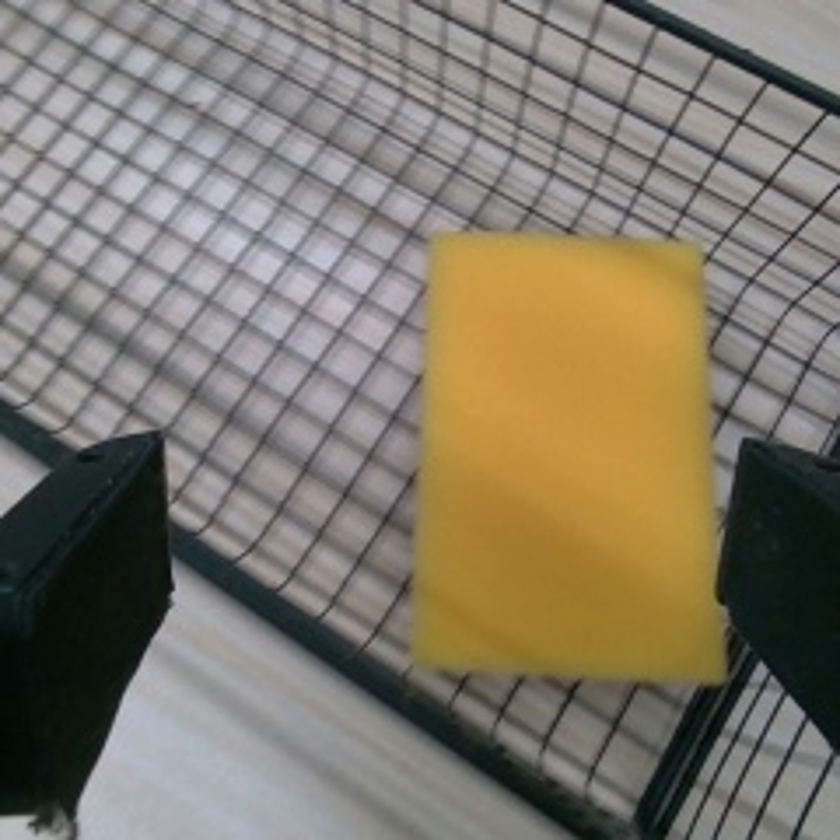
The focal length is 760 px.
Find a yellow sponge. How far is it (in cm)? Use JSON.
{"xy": [565, 586], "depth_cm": 16.8}
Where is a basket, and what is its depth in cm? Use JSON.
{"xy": [106, 201], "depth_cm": 23.9}
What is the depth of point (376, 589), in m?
0.208
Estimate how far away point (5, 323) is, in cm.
23.0
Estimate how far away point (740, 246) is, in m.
0.224
